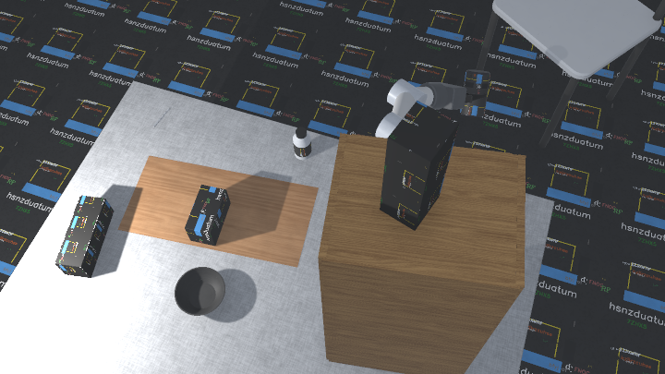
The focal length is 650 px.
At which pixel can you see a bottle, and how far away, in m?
(302, 144), 1.751 m

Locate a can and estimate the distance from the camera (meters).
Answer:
[476, 87], 1.752 meters

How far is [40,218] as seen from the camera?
2.433 meters

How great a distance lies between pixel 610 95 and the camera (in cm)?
263.3

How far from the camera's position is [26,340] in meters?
1.579

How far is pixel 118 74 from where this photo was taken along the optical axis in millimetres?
2764

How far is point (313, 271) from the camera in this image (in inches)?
65.27

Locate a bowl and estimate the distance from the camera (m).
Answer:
[199, 291], 1.631 m

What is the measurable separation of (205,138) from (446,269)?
3.460 feet

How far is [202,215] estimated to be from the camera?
64.95 inches

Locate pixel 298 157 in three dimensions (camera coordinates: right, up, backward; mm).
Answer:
(-95, 83, -1812)

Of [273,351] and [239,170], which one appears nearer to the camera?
[273,351]

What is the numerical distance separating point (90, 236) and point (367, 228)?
901 mm

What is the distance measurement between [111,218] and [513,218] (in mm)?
1128

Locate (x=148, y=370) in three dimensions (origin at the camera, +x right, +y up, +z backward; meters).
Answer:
(-0.439, -0.438, -1.540)

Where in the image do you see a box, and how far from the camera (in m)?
(417,163), 0.863 m

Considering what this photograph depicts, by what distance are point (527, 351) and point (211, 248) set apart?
1.141m

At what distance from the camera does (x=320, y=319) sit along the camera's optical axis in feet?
5.240

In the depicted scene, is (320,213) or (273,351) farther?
(320,213)

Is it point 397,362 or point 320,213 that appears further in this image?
point 320,213

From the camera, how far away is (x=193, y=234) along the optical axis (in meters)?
1.655
